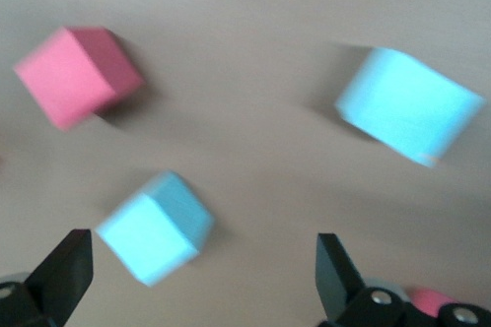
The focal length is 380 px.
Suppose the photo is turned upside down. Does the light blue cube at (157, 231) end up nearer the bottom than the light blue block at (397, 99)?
No
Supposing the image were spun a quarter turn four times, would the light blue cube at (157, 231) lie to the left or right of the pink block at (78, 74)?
Right
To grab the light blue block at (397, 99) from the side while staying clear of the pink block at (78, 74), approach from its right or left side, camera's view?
Right
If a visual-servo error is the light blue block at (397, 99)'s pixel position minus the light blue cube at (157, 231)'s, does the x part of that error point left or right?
Right
